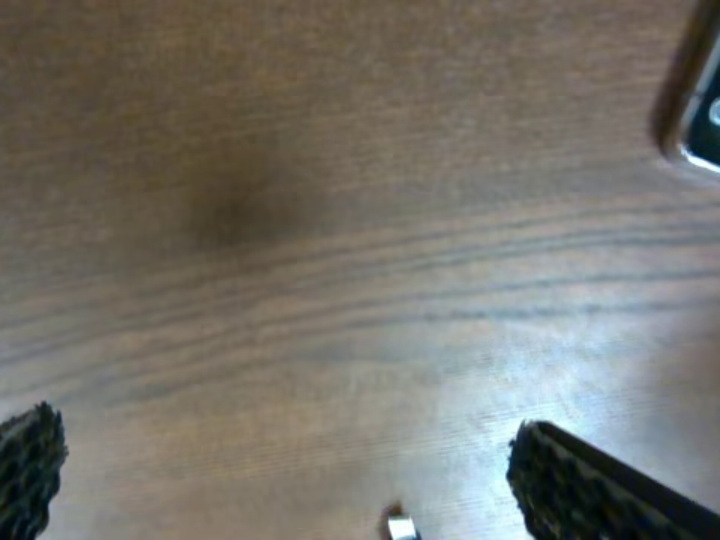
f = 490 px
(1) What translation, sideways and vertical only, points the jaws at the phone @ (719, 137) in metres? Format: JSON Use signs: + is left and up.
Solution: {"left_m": -0.123, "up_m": 0.046}
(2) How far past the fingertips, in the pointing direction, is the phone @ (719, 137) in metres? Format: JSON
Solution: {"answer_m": 0.073}
